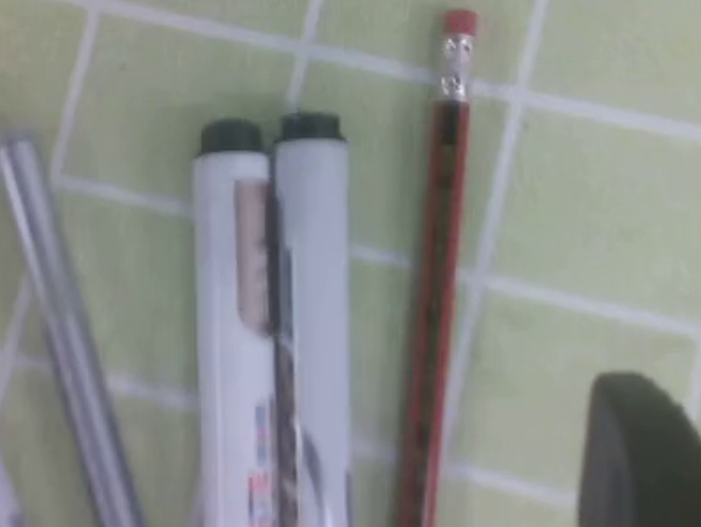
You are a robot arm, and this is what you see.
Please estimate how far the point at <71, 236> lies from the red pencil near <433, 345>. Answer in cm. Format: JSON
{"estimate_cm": 8.4}

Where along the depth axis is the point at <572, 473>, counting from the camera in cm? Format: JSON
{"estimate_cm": 22.9}

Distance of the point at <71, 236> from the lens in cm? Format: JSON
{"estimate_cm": 23.8}

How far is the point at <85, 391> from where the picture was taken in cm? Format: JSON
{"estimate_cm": 22.8}

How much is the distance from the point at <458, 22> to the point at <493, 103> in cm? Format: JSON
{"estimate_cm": 2.0}

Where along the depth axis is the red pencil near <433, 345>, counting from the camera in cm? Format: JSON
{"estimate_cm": 22.8}

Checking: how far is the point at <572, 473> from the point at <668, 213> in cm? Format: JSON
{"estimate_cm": 5.9}

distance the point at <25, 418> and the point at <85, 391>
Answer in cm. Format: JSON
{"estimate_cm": 1.8}

